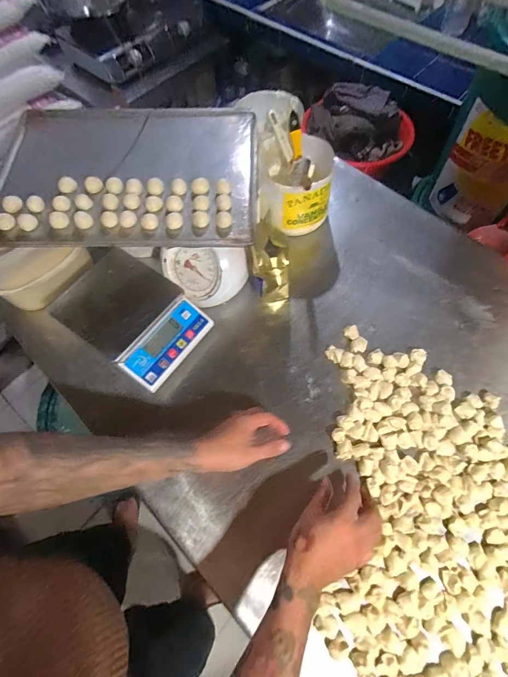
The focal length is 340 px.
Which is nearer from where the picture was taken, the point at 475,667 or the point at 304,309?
the point at 475,667

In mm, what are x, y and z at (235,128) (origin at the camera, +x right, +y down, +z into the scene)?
(-35, -403, 665)

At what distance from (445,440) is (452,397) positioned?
0.266ft

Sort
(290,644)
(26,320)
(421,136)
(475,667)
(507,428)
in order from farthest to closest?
1. (421,136)
2. (26,320)
3. (507,428)
4. (475,667)
5. (290,644)

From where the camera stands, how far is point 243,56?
1.67 m

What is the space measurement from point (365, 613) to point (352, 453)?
218mm

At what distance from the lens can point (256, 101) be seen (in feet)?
2.63

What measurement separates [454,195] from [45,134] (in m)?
1.06

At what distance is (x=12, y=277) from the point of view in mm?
638

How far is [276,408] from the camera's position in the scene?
0.63m

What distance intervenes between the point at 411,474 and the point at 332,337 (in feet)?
0.92

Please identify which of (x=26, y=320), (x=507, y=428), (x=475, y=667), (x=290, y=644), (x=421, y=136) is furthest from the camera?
(x=421, y=136)

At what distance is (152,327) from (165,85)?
1600mm

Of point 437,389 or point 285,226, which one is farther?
point 285,226

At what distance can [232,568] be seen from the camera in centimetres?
55.2

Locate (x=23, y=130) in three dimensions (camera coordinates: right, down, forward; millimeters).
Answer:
(-447, -405, 691)

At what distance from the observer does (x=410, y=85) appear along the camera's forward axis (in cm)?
131.7

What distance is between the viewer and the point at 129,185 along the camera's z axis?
1.936 feet

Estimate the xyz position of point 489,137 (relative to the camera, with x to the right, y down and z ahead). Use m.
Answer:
(0.602, -0.514, 0.854)

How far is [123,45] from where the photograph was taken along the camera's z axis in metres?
1.52

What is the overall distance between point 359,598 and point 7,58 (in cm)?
204.7

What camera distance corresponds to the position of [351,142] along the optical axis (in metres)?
1.16
